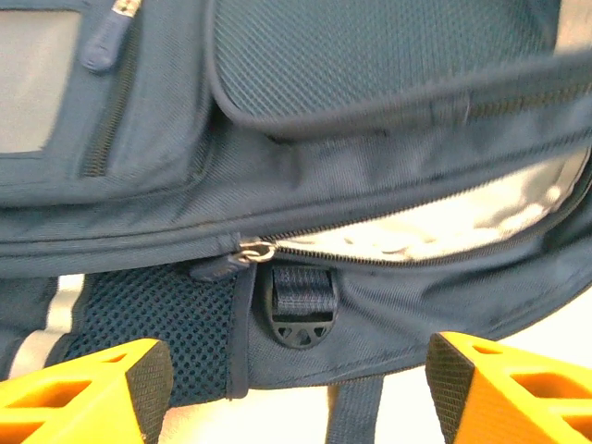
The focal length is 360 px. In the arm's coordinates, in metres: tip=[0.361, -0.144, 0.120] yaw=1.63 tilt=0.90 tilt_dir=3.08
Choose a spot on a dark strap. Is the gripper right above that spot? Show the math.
Dark strap: pixel (352, 423)
Where the gripper would land: (271, 364)
Error right in the picture: about 0.046 m
Error up in the picture: about -0.025 m
Picture right, in the arm's axes = (cos(yaw), sin(yaw)) = (cos(1.63), sin(1.63)) = (-0.059, 0.998)
Picture up, in the arm's axes = (-sin(yaw), cos(yaw)) = (-0.998, -0.059)
Move = error right * picture right + error up * picture up = 0.046 * (-0.059, 0.998) + (-0.025) * (-0.998, -0.059) = (0.022, 0.047) m
Target = tip + move = (0.361, -0.144) + (0.022, 0.047) = (0.383, -0.097) m
Length of the move = sqrt(0.022^2 + 0.047^2) = 0.052 m
Lined up (within 0.02 m)? 0.052 >= 0.02, so no
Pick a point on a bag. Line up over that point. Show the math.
Bag: pixel (280, 189)
Where the gripper would land: (271, 364)
Error right in the picture: about -0.004 m
Error up in the picture: about 0.056 m
Picture right, in the arm's axes = (cos(yaw), sin(yaw)) = (cos(1.63), sin(1.63)) = (-0.059, 0.998)
Picture up, in the arm's axes = (-sin(yaw), cos(yaw)) = (-0.998, -0.059)
Move = error right * picture right + error up * picture up = -0.004 * (-0.059, 0.998) + 0.056 * (-0.998, -0.059) = (-0.056, -0.007) m
Target = tip + move = (0.361, -0.144) + (-0.056, -0.007) = (0.305, -0.151) m
Length of the move = sqrt((-0.056)^2 + (-0.007)^2) = 0.056 m
Lined up before the move (within 0.02 m)? 0.056 >= 0.02, so no
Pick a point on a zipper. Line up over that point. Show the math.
Zipper: pixel (109, 42)
Where the gripper would land: (271, 364)
Error right in the picture: about -0.082 m
Error up in the picture: about 0.132 m
Picture right, in the arm's axes = (cos(yaw), sin(yaw)) = (cos(1.63), sin(1.63)) = (-0.059, 0.998)
Picture up, in the arm's axes = (-sin(yaw), cos(yaw)) = (-0.998, -0.059)
Move = error right * picture right + error up * picture up = -0.082 * (-0.059, 0.998) + 0.132 * (-0.998, -0.059) = (-0.127, -0.090) m
Target = tip + move = (0.361, -0.144) + (-0.127, -0.090) = (0.234, -0.234) m
Length of the move = sqrt((-0.127)^2 + (-0.090)^2) = 0.156 m
Lined up before the move (within 0.02 m)? 0.156 >= 0.02, so no
